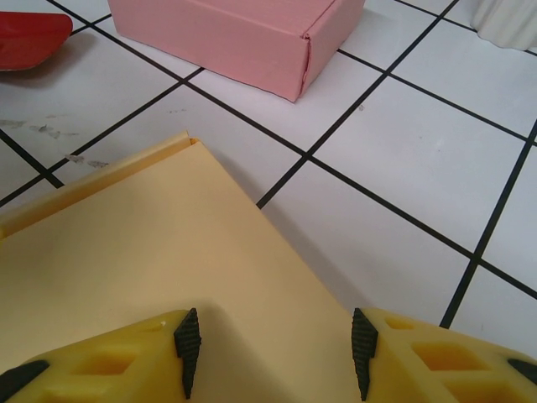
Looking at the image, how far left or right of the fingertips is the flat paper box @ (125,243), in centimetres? left 5.0 centimetres
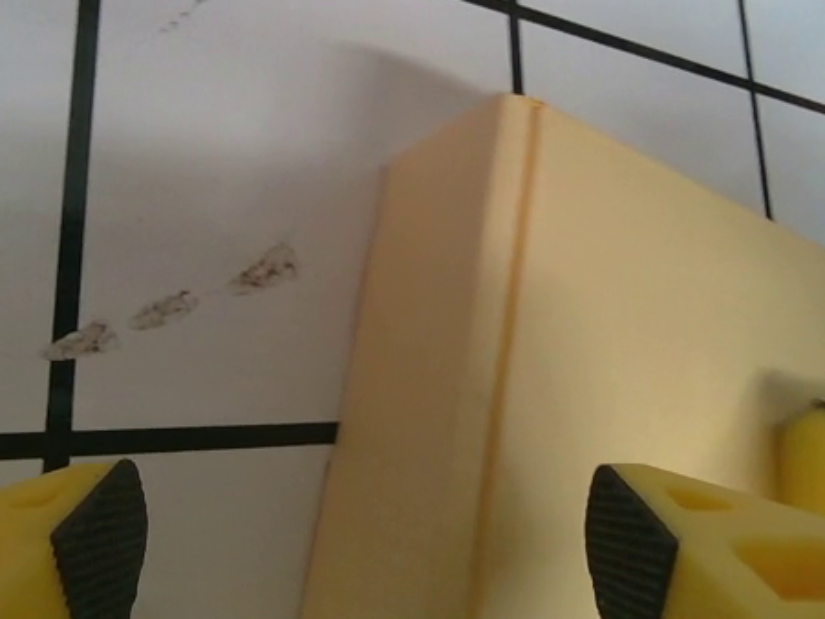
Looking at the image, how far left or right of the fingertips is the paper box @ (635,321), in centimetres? right 4.6 centimetres
